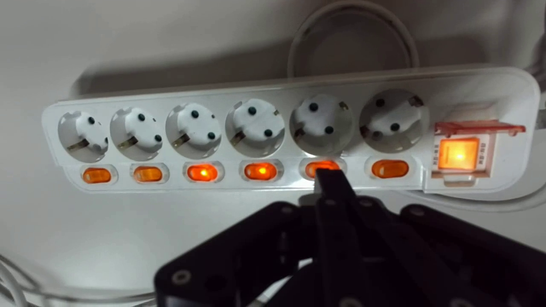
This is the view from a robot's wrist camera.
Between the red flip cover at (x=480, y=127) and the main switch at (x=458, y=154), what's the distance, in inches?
0.7 in

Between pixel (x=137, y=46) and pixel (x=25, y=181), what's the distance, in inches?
6.8 in

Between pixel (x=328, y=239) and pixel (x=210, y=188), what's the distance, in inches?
5.6 in

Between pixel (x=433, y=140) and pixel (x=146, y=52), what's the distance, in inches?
8.2 in

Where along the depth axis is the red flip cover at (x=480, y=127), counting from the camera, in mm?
178 mm

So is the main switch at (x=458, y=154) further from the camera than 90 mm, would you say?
yes

